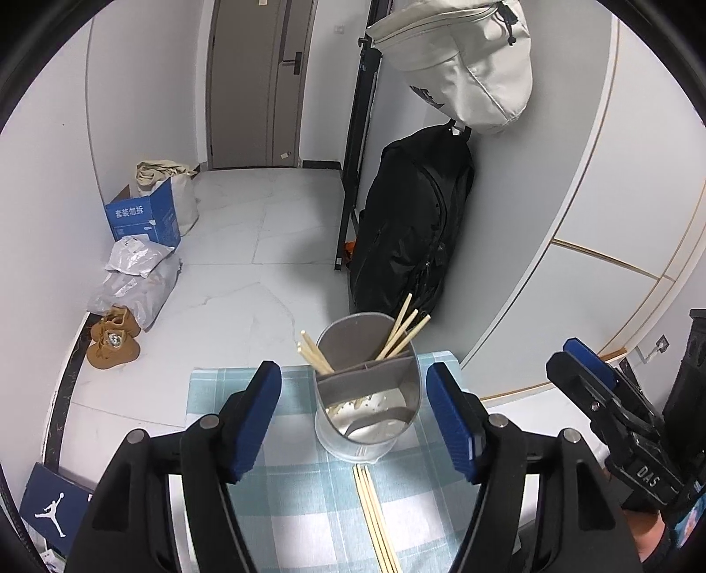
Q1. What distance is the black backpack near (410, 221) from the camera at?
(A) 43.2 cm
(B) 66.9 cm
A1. A

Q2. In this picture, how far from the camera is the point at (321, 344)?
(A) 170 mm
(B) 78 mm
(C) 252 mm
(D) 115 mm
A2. C

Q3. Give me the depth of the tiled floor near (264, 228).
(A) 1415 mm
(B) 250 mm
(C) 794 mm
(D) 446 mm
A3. A

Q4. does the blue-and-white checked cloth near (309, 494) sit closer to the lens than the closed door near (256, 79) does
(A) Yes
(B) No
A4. A

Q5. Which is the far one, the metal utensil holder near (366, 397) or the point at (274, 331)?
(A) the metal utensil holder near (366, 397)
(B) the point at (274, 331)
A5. B

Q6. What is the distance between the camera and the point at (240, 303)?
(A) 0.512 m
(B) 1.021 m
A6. B

